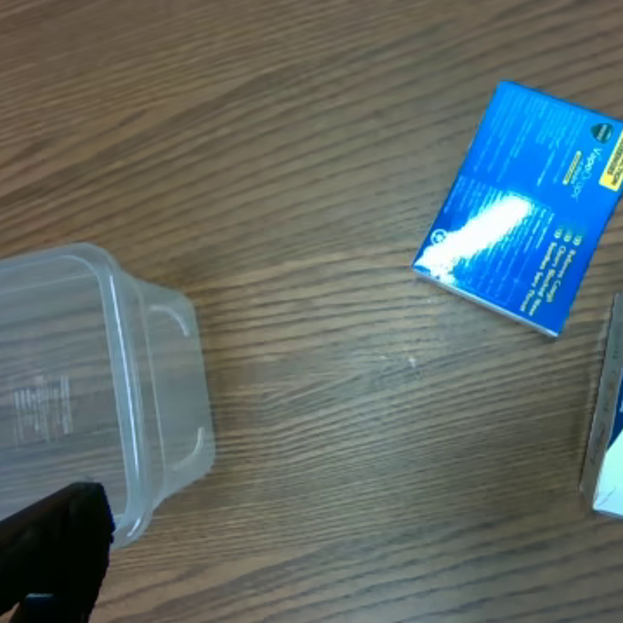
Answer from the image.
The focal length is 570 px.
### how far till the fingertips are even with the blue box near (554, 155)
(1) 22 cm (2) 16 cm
1

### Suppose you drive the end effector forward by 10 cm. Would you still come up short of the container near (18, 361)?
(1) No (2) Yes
2

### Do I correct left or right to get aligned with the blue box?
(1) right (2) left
1

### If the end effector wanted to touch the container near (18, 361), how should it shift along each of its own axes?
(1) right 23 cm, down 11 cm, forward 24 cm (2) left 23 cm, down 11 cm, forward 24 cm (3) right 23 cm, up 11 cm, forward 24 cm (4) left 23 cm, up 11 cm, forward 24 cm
2

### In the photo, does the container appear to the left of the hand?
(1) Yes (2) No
1

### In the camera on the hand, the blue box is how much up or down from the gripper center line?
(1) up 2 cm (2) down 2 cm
1

